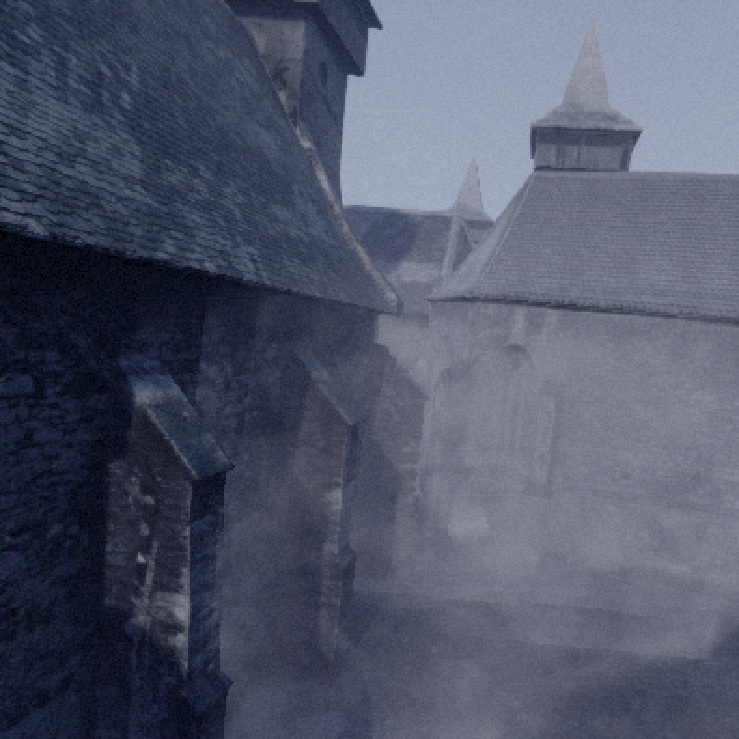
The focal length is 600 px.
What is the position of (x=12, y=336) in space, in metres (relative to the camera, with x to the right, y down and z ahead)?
(-2.90, -0.25, 5.49)

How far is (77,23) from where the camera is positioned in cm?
793

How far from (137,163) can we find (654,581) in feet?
51.7

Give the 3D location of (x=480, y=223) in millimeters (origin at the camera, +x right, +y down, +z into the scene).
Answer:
(8664, -11094, 45267)

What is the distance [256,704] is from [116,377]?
666 centimetres

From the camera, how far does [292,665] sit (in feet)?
35.9

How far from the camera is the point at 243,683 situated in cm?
1010

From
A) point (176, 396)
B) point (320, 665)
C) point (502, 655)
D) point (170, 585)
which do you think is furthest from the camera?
point (502, 655)

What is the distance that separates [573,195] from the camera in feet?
62.7

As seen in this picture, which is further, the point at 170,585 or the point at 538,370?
the point at 538,370

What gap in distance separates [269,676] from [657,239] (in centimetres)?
1537

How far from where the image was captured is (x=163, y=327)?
7.33 m

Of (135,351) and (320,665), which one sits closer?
(135,351)

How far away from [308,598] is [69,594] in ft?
17.0

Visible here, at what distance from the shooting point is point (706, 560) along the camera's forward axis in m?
15.0

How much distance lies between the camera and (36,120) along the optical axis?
6.16 m

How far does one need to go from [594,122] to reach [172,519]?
23.6 meters

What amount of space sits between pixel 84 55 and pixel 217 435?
480 centimetres

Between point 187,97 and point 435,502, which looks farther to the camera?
point 435,502

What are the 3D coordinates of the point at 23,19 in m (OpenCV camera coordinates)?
(-3.46, -3.56, 6.93)

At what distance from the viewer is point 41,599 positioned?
6013 millimetres

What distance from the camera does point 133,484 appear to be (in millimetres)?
6593

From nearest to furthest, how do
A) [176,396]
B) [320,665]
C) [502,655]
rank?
[176,396], [320,665], [502,655]
